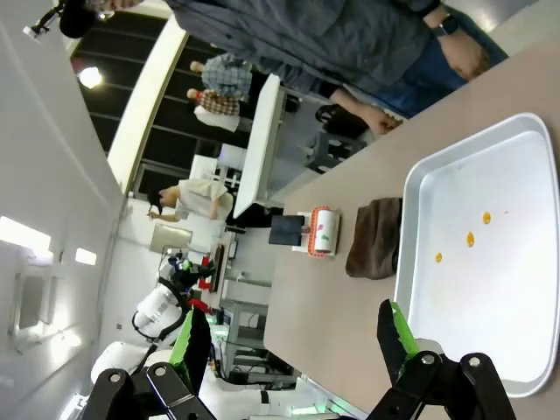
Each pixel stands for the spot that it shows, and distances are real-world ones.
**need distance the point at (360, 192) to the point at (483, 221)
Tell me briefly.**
Looks like 37.5 centimetres.

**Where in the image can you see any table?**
(332, 298)

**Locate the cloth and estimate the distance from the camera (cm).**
(375, 237), 62.2 centimetres

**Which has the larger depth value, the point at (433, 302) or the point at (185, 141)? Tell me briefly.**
The point at (185, 141) is further away.

